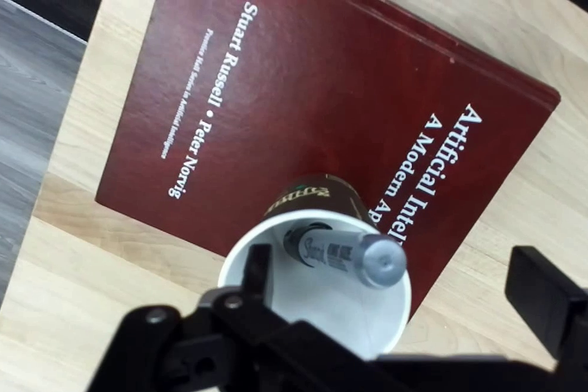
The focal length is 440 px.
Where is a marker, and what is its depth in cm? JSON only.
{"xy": [358, 254], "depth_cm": 16.0}
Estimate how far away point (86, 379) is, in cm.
40.8
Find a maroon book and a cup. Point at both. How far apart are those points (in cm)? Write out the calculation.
Maroon book: pixel (290, 88), depth ≈ 26.9 cm
Cup: pixel (358, 313), depth ≈ 23.0 cm
Gap across the image ≈ 13.5 cm
Depth gap = 26.9 - 23.0 = 3.9 cm
Distance = √(gap across the image² + depth gap²) = √(13.5² + 3.9²) = 14.1 cm
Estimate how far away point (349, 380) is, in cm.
8.1
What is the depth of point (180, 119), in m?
0.278
